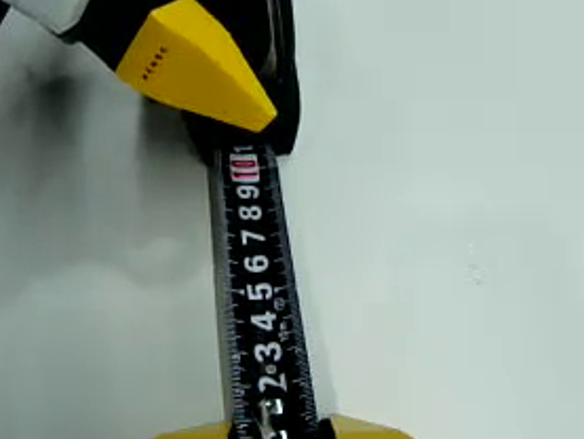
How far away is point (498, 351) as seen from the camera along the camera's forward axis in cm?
13.6

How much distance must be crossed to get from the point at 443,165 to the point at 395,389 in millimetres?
92

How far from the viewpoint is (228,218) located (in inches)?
5.98

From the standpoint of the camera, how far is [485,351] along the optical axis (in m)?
0.136

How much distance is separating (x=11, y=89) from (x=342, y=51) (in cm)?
18.8

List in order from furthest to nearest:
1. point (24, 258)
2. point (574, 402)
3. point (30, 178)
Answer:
point (30, 178) > point (24, 258) > point (574, 402)

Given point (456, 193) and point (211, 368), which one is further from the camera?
point (456, 193)

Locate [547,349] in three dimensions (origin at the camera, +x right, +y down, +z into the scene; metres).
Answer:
(0.090, 0.045, 0.135)

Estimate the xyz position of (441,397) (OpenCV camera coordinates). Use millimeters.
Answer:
(48, 56, 129)

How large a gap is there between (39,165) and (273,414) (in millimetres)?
153

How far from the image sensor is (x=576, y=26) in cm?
23.4

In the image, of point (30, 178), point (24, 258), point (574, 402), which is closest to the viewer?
point (574, 402)

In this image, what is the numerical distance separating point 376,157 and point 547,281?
84mm

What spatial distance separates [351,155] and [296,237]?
43mm

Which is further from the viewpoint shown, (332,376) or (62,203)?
(62,203)

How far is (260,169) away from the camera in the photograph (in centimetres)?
16.3

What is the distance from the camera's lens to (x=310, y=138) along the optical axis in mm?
184

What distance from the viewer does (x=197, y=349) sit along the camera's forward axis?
0.458 ft

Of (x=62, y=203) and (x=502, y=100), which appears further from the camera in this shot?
(x=502, y=100)

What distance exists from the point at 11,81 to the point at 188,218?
0.521 feet

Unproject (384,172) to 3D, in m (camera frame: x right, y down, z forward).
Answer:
(0.037, -0.019, 0.174)

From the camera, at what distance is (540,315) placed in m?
0.141

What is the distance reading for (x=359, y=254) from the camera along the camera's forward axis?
156mm
